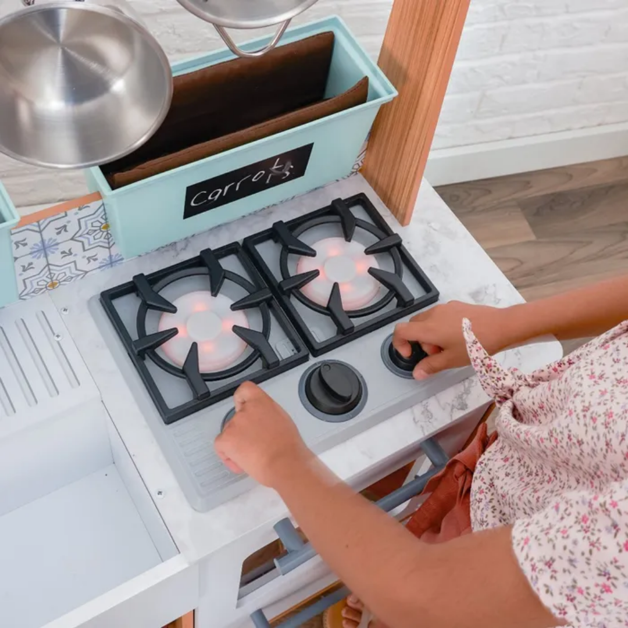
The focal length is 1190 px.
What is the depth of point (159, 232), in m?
1.002
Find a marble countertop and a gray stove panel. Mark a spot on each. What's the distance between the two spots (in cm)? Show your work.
Marble countertop: pixel (344, 457), depth ~ 95.8 cm
Gray stove panel: pixel (284, 391), depth ~ 96.9 cm
Difference across the image ~ 7.2 cm
Depth difference = 96.9 - 95.8 = 1.1 cm
Straight-line distance = sqrt(difference across the image**2 + depth difference**2) = sqrt(7.2**2 + 1.1**2) = 7.3 cm
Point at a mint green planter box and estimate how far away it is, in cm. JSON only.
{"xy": [241, 164], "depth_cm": 97.2}
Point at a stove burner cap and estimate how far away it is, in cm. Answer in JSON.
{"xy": [204, 331], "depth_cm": 97.6}
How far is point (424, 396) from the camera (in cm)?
99.4
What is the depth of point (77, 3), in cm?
68.2
